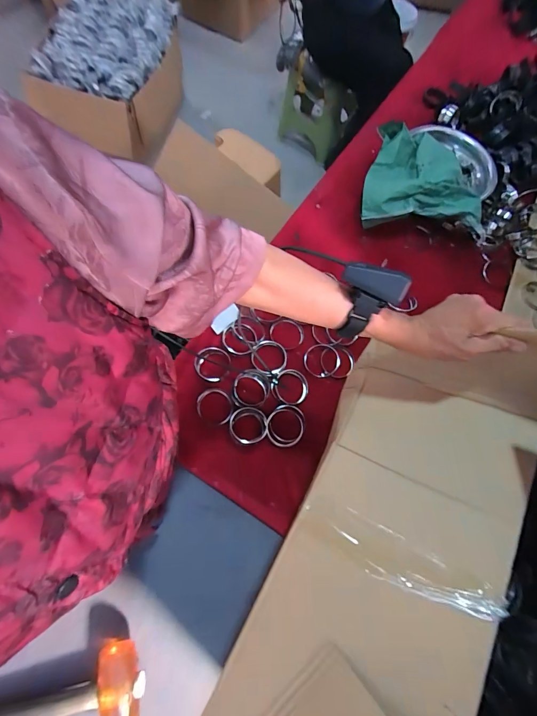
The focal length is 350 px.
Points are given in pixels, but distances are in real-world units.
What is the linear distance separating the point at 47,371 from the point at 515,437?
19.49 inches

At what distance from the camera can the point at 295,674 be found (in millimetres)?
369

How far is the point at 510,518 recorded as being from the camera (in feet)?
1.29

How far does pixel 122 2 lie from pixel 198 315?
208.3 cm

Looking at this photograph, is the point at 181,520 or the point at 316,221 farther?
the point at 316,221

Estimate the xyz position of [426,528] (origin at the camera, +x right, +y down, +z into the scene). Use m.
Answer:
(0.188, 0.204, 0.416)

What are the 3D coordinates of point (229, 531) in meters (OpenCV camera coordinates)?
(-0.069, 0.311, 0.626)

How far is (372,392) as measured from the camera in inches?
20.25

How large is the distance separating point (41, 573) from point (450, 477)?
1.412 feet

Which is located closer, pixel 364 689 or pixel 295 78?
pixel 364 689

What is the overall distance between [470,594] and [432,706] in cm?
10.7

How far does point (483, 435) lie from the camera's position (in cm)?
44.4

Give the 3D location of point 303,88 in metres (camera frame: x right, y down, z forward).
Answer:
(0.162, -1.248, 1.617)

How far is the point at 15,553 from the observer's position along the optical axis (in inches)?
7.46

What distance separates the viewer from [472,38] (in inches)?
39.77

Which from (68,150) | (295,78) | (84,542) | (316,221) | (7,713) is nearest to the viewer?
(68,150)

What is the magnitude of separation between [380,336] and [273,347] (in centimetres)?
33.8

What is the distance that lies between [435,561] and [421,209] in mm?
723

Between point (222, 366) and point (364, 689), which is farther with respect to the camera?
point (222, 366)

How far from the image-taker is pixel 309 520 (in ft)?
1.44

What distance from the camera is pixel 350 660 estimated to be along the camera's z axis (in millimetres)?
362

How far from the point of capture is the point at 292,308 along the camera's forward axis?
15.98 inches

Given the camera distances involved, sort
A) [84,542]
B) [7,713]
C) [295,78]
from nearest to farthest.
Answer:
[84,542]
[7,713]
[295,78]
